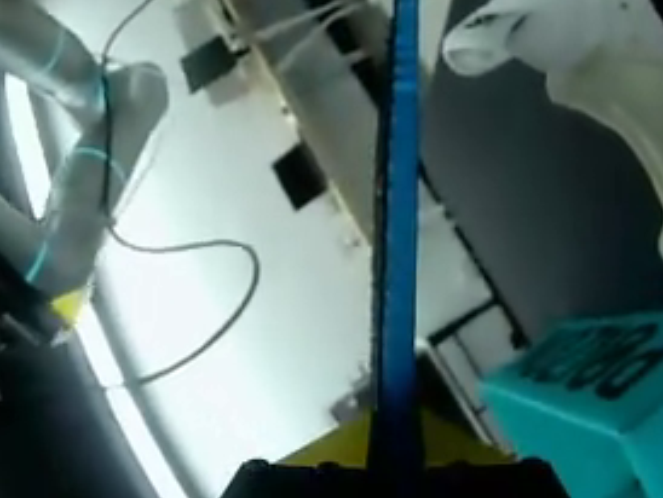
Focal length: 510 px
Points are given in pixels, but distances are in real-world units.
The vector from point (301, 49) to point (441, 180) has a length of 2.44 m.
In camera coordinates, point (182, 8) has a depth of 3.60 m.
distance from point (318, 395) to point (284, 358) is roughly 0.30 m
